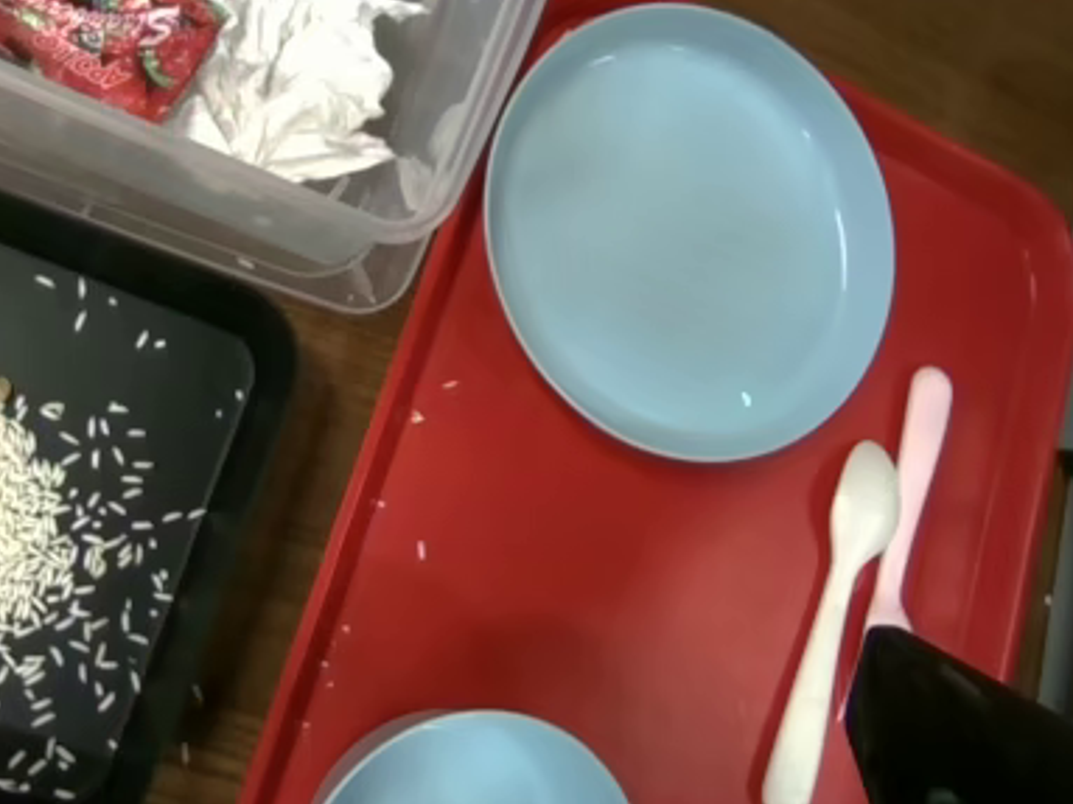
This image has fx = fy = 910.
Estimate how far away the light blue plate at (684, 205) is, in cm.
37.7
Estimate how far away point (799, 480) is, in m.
0.38
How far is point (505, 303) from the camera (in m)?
0.34
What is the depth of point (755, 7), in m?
0.41
